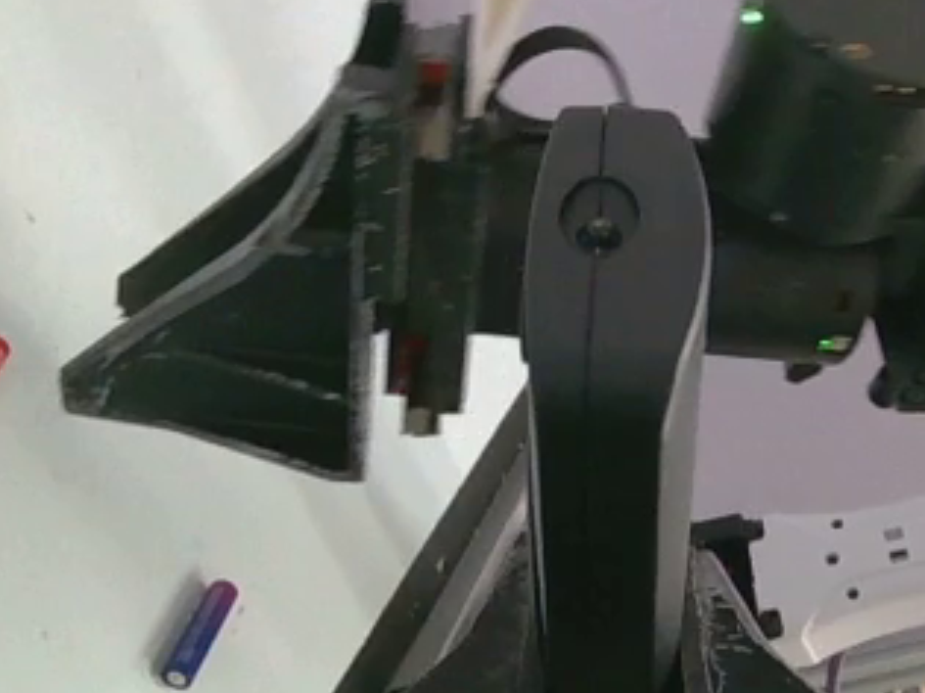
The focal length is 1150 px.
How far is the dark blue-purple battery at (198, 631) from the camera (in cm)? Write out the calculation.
Physical span ≈ 4.0 cm
Endpoints: (171, 685), (224, 583)
Span in the image = √((224 − 171)² + (685 − 583)²) = 115 px
Depth = focal length × physical span / span in the image = 1150 × 4.0 / 115 = 40.0 cm
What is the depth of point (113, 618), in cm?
35.6
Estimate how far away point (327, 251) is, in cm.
26.5
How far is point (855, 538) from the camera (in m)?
0.522
